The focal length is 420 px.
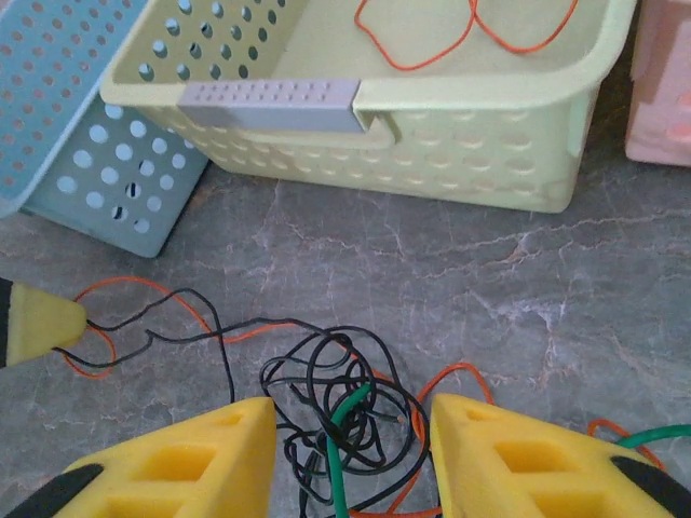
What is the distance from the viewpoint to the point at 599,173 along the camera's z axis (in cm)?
16.9

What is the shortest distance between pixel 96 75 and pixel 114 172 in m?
0.225

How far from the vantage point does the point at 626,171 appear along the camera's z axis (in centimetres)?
16.5

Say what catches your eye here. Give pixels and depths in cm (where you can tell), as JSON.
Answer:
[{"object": "orange cable", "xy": [424, 64]}, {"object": "green cable", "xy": [336, 462]}, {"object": "yellow-green basket", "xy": [464, 151], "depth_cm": 14.3}, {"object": "knot", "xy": [335, 400]}]

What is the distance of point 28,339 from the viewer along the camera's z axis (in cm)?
18.3

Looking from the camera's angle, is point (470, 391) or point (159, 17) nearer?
point (470, 391)

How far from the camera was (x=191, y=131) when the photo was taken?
0.690 ft

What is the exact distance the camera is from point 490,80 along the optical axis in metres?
0.105

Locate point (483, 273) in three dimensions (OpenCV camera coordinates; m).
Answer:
(0.055, 0.007, 0.173)

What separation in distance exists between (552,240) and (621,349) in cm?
4.7

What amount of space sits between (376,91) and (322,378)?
12.1cm

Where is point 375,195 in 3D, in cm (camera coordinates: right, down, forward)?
(1.3, -3.0, 21.1)

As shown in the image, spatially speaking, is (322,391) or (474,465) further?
(322,391)

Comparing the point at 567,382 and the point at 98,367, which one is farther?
the point at 98,367

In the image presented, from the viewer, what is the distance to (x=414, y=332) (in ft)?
0.577

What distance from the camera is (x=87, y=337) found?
0.858 ft

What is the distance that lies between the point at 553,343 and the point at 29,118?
1.366 feet

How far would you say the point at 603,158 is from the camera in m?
0.171
